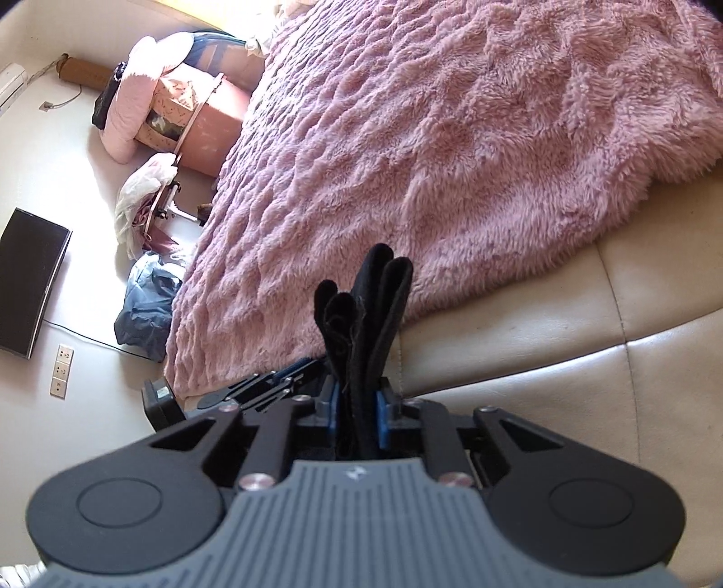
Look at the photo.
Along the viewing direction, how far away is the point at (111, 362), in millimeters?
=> 1401 mm.
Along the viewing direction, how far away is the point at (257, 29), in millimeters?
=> 1544 mm.
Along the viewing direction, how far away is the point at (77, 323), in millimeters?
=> 1315 mm.
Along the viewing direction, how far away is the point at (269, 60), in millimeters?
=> 1420 mm.
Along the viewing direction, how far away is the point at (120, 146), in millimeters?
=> 1554 mm.
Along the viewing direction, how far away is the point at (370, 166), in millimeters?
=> 339 mm.
